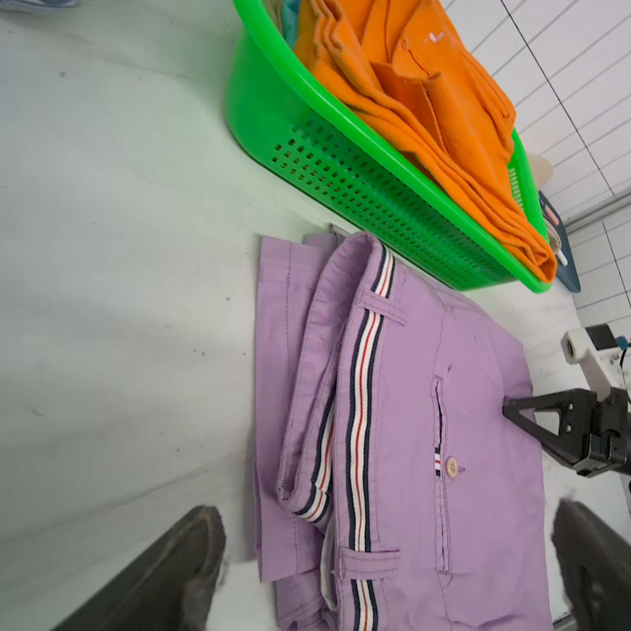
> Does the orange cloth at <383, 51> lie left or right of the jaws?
right
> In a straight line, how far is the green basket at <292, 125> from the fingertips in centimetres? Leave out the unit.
21.4
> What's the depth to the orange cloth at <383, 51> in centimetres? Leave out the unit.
27.8
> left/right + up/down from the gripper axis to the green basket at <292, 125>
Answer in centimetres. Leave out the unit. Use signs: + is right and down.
(-4.8, -8.7)
